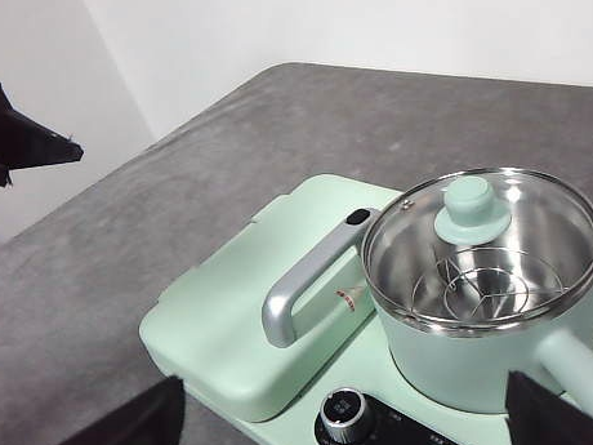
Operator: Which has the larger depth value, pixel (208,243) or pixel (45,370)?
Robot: The more distant is pixel (208,243).
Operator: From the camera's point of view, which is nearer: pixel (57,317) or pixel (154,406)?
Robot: That's pixel (154,406).
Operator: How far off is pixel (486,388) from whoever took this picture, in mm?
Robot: Close to 353 mm.
